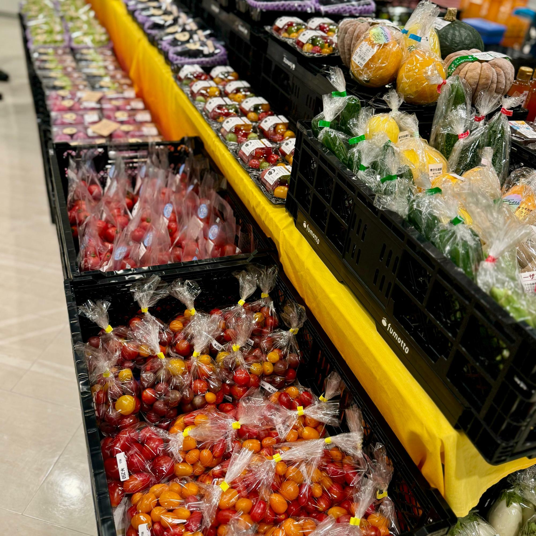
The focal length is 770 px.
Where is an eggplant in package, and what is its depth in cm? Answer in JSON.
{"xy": [198, 53], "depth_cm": 246.2}
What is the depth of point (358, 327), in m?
1.395
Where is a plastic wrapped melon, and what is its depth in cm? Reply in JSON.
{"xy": [376, 57], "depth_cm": 161.0}
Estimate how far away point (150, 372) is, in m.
1.545
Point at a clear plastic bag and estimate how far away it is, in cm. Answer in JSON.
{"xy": [501, 135], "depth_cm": 153.2}
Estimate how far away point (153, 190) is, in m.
2.058
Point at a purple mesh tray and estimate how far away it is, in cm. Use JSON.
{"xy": [198, 61], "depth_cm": 244.3}
